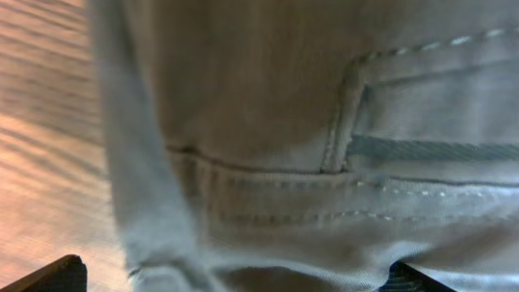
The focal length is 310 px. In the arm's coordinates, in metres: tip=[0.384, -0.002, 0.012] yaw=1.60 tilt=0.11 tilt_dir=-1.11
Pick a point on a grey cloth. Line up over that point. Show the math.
Grey cloth: at (310, 105)
Where the gripper would land: (237, 242)
Gap right in the image ~ 0.019 m
Gap up in the image ~ 0.047 m
Image right, in the arm's axes = (cos(yaw), sin(yaw)) = (cos(1.60), sin(1.60)) = (-0.029, 1.000)
Image up, in the arm's axes = (-sin(yaw), cos(yaw)) = (-1.000, -0.029)
Move = gap right * image right + gap up * image up = 0.019 * (-0.029, 1.000) + 0.047 * (-1.000, -0.029) = (-0.048, 0.018) m
New position = tip + move = (0.384, -0.002) + (-0.048, 0.018) = (0.336, 0.016) m
Length of the move = sqrt((-0.048)**2 + 0.018**2) = 0.051 m
Lined up to begin with (within 0.02 m)? 0.051 >= 0.02, so no
